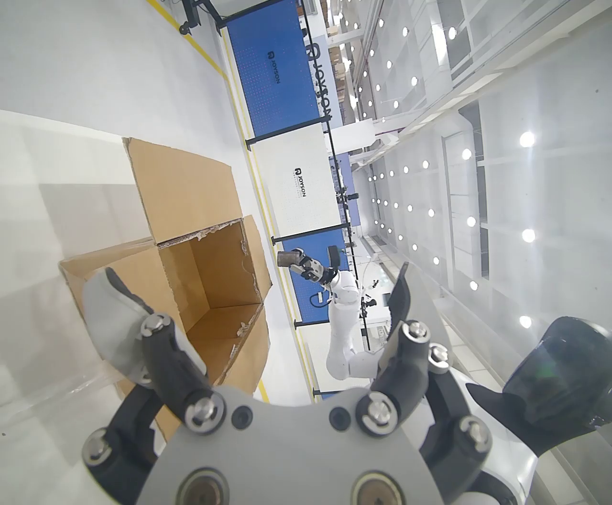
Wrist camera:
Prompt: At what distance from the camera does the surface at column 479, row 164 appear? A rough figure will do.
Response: 443 cm

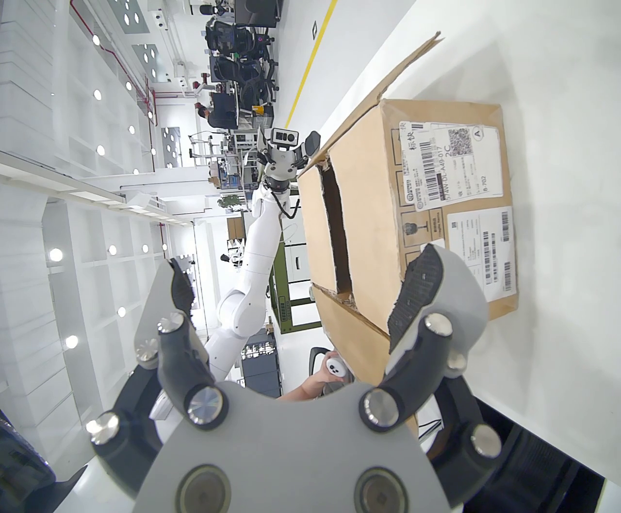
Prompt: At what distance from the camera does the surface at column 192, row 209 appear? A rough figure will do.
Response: 661 cm

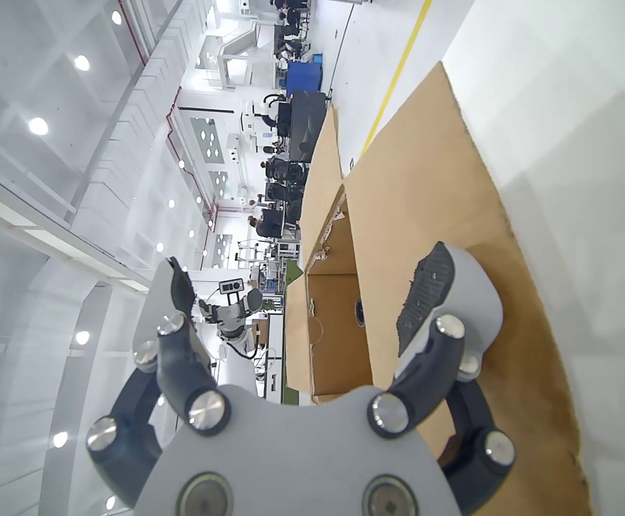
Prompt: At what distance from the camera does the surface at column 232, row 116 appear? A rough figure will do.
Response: 599 cm

